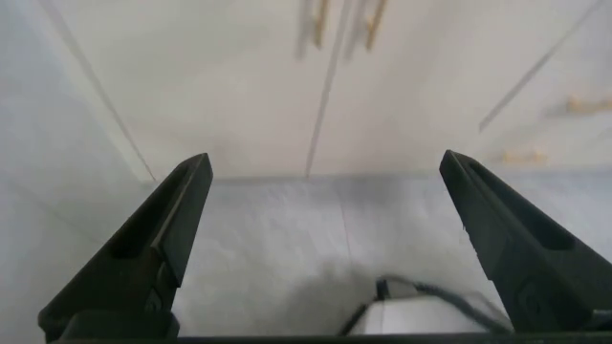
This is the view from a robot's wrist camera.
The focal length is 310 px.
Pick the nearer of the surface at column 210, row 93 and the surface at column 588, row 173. The surface at column 210, row 93
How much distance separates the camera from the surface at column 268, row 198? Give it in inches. 36.8 inches
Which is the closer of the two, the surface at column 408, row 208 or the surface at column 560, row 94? The surface at column 560, row 94
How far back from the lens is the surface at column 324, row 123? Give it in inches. 24.8 inches
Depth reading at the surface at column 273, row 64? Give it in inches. 19.2 inches
